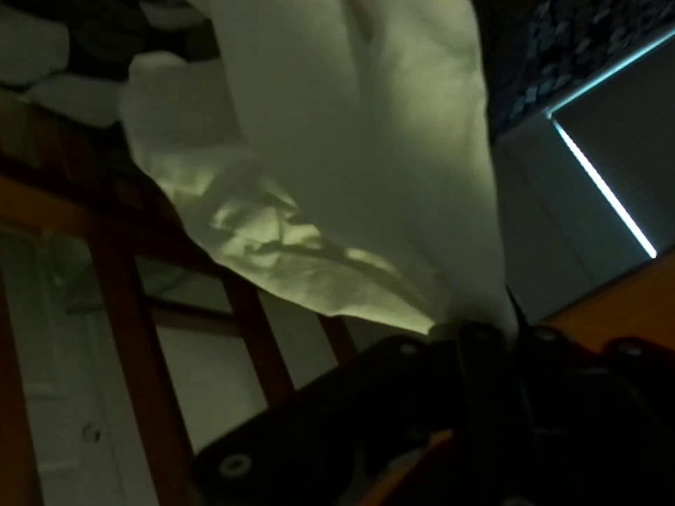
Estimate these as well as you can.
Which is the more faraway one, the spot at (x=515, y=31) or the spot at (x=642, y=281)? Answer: the spot at (x=515, y=31)
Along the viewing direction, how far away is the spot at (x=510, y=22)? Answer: 85.7 cm
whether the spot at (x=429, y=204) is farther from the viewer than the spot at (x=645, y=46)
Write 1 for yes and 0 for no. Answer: 0
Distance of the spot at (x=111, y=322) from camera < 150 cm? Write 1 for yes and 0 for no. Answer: 1
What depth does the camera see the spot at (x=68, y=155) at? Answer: 78.5 cm
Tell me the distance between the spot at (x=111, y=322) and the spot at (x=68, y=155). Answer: 29.3 cm
